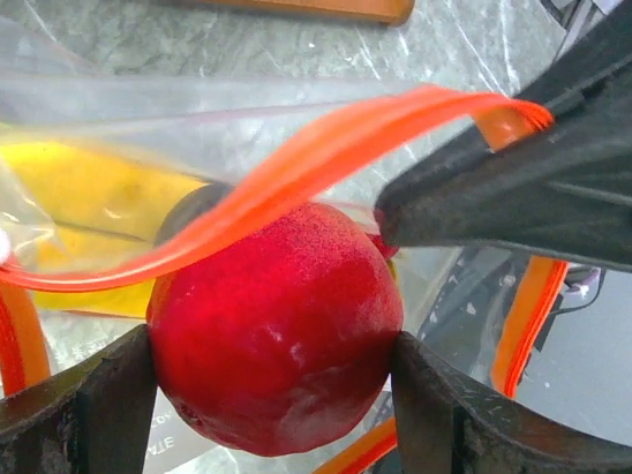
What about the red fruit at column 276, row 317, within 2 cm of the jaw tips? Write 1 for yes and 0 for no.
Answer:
0
